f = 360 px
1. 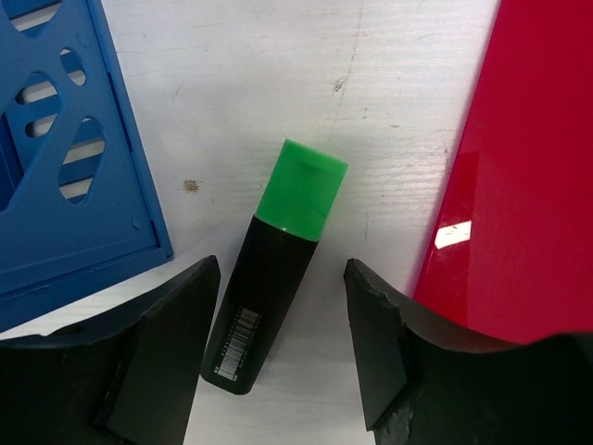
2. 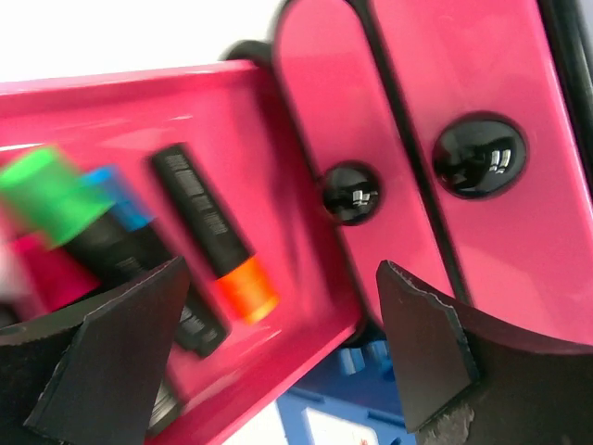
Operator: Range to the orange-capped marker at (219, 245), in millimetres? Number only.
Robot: 192
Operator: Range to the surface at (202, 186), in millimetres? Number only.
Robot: 193
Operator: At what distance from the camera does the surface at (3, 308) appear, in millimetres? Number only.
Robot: 128
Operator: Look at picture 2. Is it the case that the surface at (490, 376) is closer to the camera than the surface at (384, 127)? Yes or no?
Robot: yes
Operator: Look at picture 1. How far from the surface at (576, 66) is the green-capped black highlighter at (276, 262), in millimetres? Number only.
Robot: 131
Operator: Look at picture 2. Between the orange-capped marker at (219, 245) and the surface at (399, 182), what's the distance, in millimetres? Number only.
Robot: 97
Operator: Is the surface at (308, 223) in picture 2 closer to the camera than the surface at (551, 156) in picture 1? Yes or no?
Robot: no
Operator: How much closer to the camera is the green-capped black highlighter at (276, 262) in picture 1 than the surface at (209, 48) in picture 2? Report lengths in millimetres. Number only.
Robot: 101
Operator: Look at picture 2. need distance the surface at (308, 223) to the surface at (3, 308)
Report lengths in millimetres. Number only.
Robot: 166
